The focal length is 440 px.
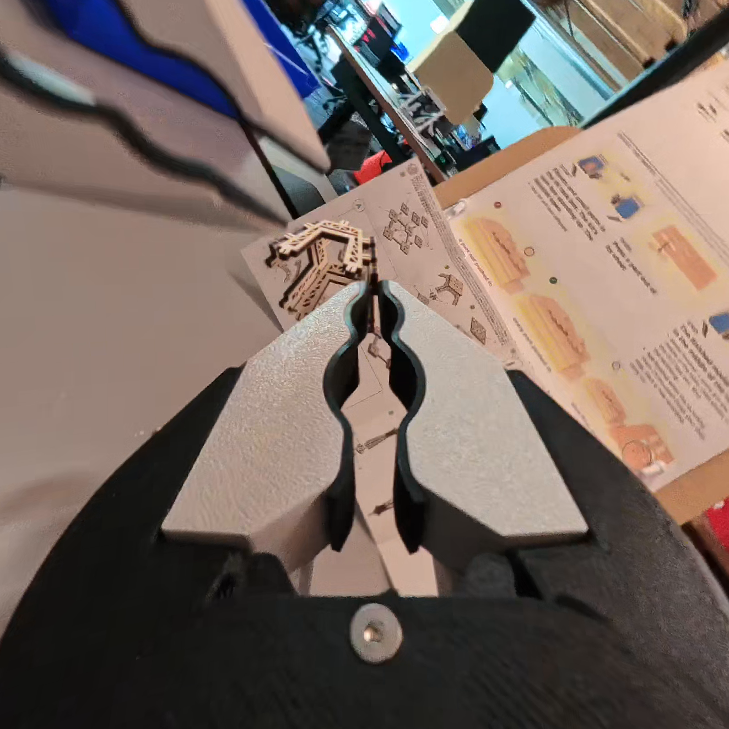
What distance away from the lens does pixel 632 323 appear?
36.1 centimetres

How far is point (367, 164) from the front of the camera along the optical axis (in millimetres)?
2791

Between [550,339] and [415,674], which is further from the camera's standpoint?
[550,339]

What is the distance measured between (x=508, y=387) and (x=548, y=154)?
0.393 meters

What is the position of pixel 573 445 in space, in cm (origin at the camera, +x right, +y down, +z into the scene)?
(3.7, 1.3, 7.8)

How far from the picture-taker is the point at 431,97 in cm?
180.2

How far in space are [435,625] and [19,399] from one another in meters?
0.218

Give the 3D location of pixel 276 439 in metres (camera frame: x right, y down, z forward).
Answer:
(-0.015, 0.012, 0.080)

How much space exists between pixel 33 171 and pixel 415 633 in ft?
0.369

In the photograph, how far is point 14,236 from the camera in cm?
23.9

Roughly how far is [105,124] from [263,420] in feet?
0.238

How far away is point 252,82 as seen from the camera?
0.313 feet

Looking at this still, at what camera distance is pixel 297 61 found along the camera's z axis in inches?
22.21

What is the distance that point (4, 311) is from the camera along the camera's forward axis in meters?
0.215

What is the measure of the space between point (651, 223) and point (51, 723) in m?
0.460

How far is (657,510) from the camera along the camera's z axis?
0.225 ft

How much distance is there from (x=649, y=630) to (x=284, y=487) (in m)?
0.051

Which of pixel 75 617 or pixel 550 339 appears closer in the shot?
pixel 75 617

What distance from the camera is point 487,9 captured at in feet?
5.177

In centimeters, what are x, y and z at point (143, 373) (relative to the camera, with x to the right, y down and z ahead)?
(-12.4, 0.3, 25.5)
